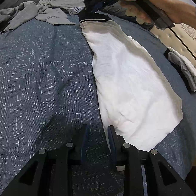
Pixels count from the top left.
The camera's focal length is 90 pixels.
<question>Camera-to-white garment at pixel 127,84 range?</question>
<answer>14.7 centimeters</answer>
<question>camera to the spot at 130,101 distance pls</question>
<answer>13.4 centimeters</answer>
<question>Estimate depth: the spot at 146,41.</question>
<answer>44.0 centimeters</answer>
<question>At what distance from the camera does the spot at 47,33 appear?</question>
<answer>13.7 centimeters</answer>
